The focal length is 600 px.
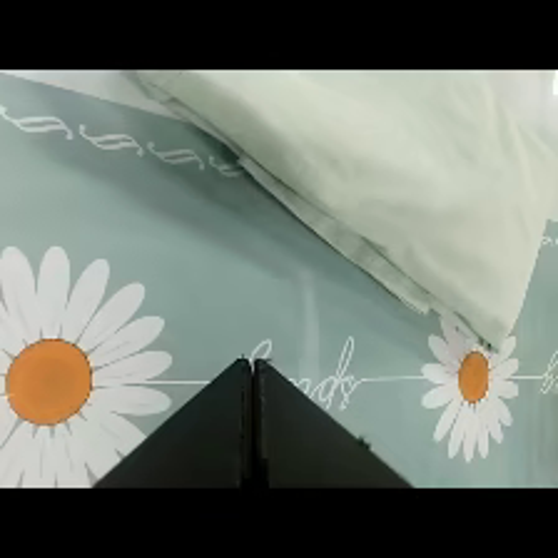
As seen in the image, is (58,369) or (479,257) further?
(479,257)

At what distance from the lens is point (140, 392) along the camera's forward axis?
287 mm

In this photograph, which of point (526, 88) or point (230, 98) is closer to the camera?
point (230, 98)

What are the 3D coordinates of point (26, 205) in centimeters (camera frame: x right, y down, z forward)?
(-10.1, -3.6, 25.7)

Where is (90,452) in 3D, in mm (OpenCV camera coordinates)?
(-77, 74, 272)

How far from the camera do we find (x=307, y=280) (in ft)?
1.15

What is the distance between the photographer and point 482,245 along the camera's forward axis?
0.45 m

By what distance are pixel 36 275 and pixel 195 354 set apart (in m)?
0.09

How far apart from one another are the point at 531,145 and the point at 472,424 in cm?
23.0

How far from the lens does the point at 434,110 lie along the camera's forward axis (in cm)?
41.8

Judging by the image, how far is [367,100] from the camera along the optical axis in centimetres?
38.0

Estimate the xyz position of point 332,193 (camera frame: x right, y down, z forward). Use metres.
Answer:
(0.044, -0.058, 0.362)

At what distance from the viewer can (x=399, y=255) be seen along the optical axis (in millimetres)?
396

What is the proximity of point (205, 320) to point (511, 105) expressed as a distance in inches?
12.61

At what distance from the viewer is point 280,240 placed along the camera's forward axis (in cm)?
33.8

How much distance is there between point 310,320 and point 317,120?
0.390 feet

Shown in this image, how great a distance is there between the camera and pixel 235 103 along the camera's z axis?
32.2 cm

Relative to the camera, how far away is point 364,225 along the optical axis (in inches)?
14.86

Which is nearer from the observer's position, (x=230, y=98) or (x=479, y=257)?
(x=230, y=98)

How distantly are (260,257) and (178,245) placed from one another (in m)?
0.05

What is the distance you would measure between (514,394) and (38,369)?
0.37 m
